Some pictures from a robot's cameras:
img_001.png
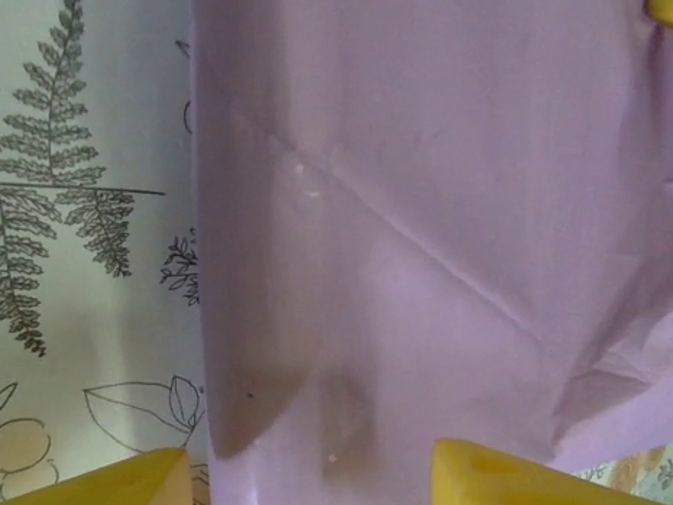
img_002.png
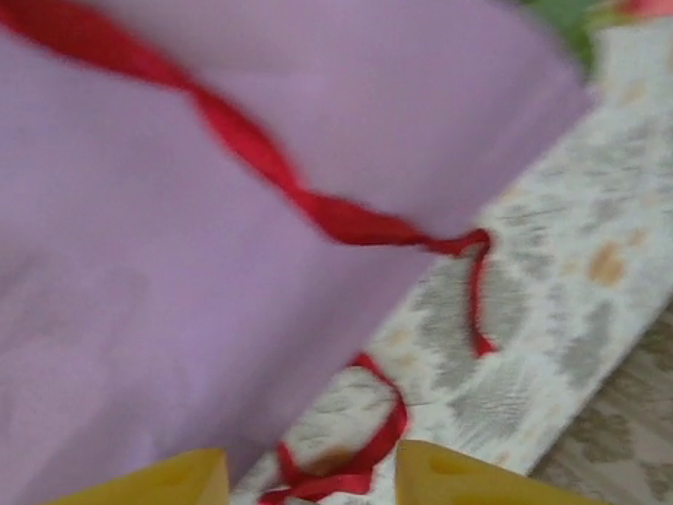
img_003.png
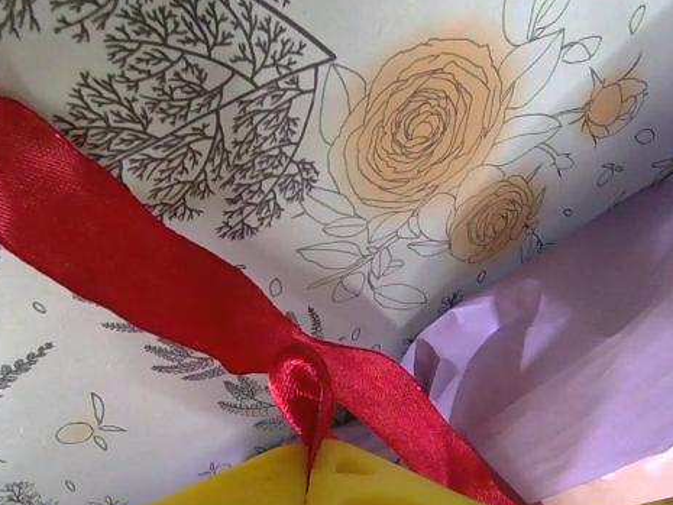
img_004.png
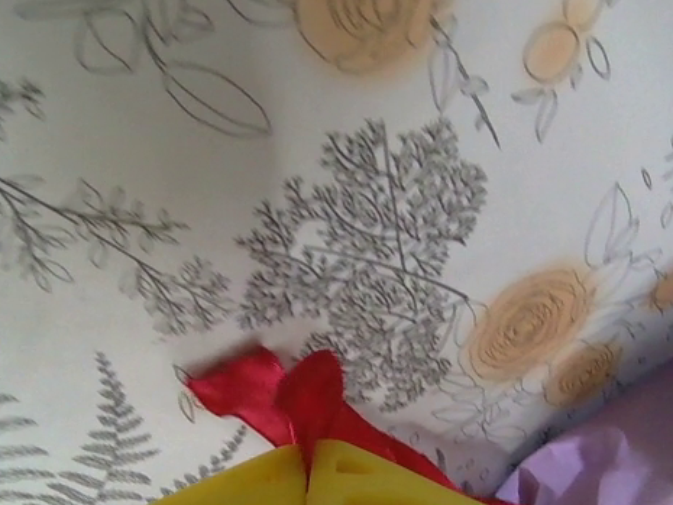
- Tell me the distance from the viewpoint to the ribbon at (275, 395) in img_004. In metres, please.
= 0.125
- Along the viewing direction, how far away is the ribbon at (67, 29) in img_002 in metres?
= 0.159
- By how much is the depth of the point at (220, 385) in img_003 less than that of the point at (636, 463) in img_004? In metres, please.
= 0.029
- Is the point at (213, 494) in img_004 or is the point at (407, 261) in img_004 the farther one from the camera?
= point at (407, 261) in img_004
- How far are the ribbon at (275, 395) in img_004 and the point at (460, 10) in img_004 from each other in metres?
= 0.086
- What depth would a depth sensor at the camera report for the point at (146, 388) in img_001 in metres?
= 0.107
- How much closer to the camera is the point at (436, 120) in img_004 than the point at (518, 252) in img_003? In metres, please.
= 0.053
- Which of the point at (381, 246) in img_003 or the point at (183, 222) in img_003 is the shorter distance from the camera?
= point at (183, 222) in img_003
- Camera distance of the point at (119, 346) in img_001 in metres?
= 0.101
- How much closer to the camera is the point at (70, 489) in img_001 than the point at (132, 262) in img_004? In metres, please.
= 0.027
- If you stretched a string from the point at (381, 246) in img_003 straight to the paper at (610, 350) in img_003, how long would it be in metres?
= 0.053
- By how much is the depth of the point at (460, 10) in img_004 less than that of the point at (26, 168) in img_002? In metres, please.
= 0.075
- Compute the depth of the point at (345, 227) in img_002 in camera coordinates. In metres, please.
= 0.223
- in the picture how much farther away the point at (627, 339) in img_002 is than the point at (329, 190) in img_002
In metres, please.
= 0.433
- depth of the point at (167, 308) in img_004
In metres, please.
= 0.109
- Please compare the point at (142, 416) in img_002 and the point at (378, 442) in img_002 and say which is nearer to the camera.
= point at (142, 416) in img_002
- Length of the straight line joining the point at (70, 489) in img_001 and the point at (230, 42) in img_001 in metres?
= 0.078
